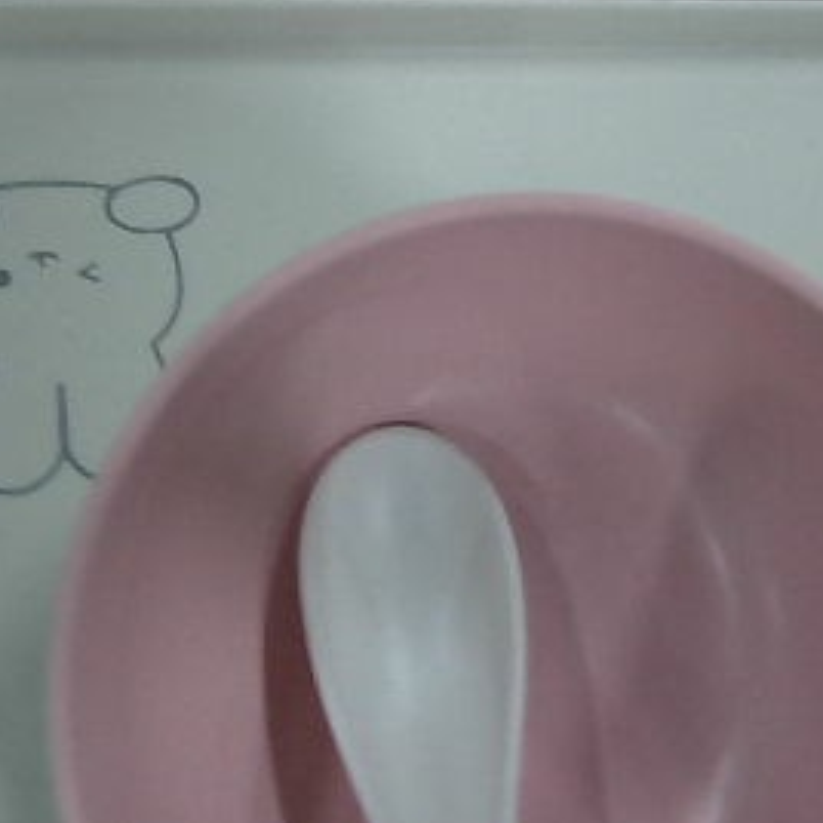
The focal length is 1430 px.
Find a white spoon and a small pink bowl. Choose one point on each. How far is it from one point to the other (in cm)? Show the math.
White spoon: pixel (413, 600), depth ≈ 24.6 cm
Small pink bowl: pixel (781, 698), depth ≈ 24.2 cm
Gap across the image ≈ 6.4 cm
Depth gap = 24.6 − 24.2 = 0.4 cm
Total distance = √(gap across the image² + depth gap²) = √(6.4² + 0.4²) = 6.4 cm
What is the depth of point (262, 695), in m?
0.24
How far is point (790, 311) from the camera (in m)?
0.22
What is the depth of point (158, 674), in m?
0.21
